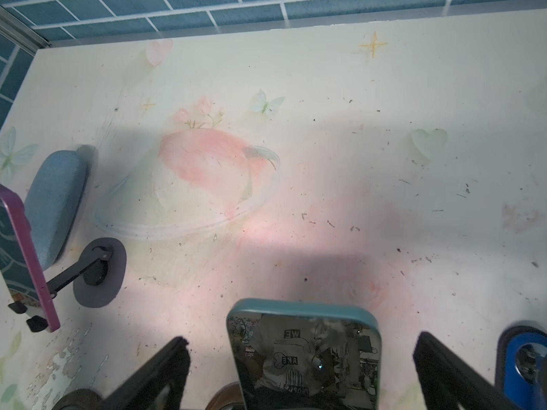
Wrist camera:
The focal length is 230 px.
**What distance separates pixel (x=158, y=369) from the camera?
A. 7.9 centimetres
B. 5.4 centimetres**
A.

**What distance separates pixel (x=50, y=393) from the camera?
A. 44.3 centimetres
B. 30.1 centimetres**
B.

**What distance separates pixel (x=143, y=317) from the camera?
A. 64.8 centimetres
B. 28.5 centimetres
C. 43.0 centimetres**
B.

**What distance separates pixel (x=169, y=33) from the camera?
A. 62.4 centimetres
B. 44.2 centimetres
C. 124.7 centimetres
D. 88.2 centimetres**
B.

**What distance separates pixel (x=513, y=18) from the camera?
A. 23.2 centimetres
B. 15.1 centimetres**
A.

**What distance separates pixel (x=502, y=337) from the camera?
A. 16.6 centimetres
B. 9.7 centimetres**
A.

